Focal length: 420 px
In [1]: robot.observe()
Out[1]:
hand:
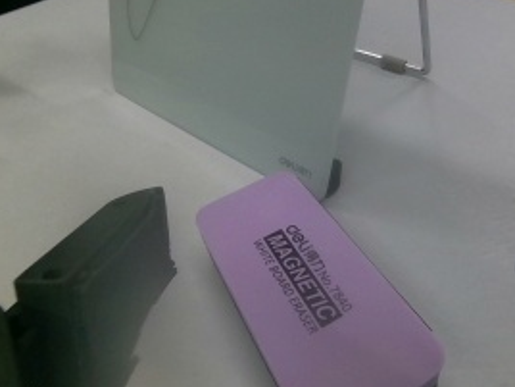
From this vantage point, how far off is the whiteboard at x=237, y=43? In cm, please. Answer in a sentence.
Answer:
It's 22.4 centimeters away.
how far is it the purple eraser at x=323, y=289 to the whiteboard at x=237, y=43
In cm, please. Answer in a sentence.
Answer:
My estimate is 14.2 centimeters.
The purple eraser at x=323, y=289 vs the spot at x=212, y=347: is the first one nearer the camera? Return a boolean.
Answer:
True
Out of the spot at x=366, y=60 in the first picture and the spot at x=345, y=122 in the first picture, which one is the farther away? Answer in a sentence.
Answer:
The spot at x=366, y=60 in the first picture is the farther one.
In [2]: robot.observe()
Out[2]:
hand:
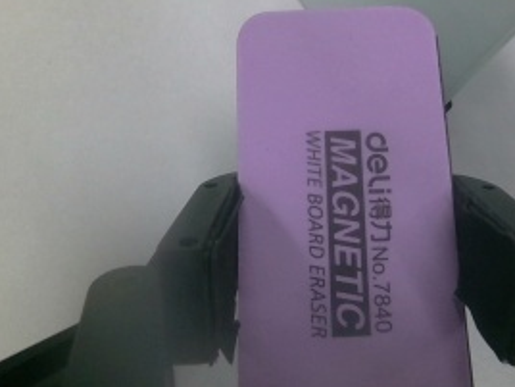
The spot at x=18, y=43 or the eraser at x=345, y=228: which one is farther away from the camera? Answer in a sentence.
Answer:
It's the spot at x=18, y=43.
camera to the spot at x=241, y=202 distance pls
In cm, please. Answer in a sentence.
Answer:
Its depth is about 8.5 centimeters.
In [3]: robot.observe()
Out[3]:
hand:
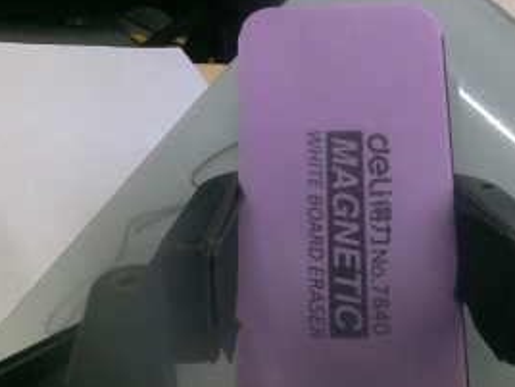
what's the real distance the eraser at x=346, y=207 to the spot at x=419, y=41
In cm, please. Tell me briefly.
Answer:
Roughly 3.9 centimeters in a straight line.
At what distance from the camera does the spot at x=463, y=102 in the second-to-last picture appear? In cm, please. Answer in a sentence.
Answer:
The spot at x=463, y=102 in the second-to-last picture sits about 16.0 centimeters away.
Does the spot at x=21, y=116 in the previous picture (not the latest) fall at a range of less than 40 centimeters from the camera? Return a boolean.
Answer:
True
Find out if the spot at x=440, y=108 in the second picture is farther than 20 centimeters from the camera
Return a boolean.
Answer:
False
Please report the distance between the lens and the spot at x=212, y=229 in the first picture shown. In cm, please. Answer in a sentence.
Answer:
The depth is 17.9 centimeters.
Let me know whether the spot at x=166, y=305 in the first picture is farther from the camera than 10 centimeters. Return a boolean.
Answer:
True
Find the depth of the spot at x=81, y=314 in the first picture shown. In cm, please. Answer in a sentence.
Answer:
I'd say 6.5 centimeters.
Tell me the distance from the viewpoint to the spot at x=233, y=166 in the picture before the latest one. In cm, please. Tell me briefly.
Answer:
Estimated at 15.8 centimeters.
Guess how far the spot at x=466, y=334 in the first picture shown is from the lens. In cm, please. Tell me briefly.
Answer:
Estimated at 15.4 centimeters.
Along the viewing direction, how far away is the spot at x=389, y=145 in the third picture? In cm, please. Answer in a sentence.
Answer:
The camera is 8.1 centimeters from the spot at x=389, y=145 in the third picture.
